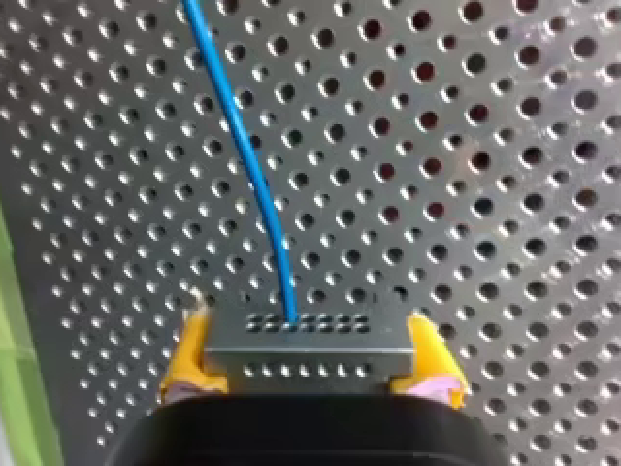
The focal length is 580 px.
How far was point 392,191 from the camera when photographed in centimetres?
26.4

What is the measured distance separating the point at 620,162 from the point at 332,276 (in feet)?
0.435

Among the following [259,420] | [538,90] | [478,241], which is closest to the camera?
[259,420]

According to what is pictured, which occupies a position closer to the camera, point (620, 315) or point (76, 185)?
point (620, 315)

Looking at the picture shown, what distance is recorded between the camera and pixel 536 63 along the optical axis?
235 mm

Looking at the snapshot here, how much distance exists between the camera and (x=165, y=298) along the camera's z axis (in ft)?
1.025

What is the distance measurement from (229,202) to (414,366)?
0.188 meters

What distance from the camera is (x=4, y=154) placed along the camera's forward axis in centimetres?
31.0

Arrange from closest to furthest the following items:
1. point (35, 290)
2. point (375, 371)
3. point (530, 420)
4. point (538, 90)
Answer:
point (375, 371), point (538, 90), point (530, 420), point (35, 290)

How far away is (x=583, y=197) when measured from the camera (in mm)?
248

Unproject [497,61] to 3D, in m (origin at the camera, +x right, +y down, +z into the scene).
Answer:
(0.075, -0.068, 0.238)

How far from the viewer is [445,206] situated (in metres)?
0.260

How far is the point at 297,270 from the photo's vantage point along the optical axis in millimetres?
287

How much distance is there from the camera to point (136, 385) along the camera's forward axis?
13.24 inches

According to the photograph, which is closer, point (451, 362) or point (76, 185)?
point (451, 362)

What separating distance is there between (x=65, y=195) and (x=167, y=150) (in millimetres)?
67

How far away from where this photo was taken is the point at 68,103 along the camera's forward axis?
29.3 cm

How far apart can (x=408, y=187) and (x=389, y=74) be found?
0.164ft

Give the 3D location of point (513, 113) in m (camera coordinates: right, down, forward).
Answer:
(0.083, -0.049, 0.242)

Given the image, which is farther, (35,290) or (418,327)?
(35,290)

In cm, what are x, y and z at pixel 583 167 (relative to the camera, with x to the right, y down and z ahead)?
(11.1, -2.6, 24.2)

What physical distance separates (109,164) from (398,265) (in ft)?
0.509

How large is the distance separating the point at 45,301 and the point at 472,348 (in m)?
0.237
